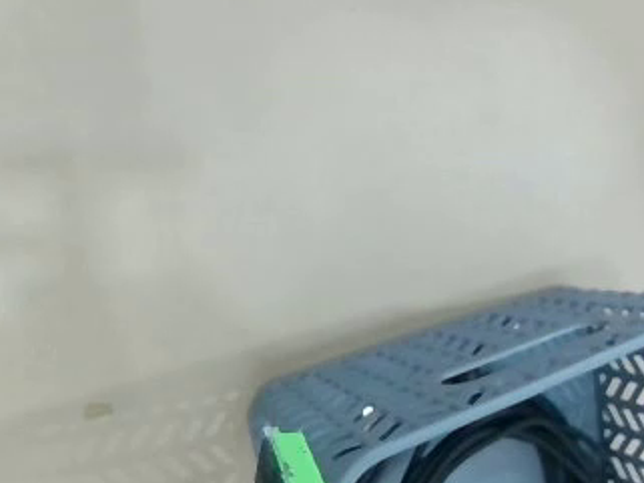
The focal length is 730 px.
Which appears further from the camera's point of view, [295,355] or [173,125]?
[295,355]

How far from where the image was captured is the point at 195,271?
31.6 cm

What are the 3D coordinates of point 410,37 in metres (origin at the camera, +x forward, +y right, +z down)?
(0.344, 0.043, -0.099)

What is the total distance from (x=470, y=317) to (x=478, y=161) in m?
0.078

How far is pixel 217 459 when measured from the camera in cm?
32.5

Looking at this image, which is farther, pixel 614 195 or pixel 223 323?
pixel 614 195

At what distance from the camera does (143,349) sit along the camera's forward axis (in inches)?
12.23

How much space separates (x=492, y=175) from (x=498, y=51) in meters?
0.065

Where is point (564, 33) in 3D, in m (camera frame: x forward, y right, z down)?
(0.374, 0.134, -0.114)

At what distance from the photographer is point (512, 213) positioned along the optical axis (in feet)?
1.210

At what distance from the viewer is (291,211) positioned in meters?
0.329

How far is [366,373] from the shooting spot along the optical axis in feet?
1.015

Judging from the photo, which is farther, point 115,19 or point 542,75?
point 542,75

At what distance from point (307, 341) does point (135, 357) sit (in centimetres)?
8.0

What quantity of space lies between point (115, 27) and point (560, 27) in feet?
0.766

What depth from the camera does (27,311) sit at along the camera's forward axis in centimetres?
29.3

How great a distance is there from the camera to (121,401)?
0.309 m

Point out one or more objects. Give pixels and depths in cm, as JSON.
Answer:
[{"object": "basket", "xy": [482, 353], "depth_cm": 29.4}]
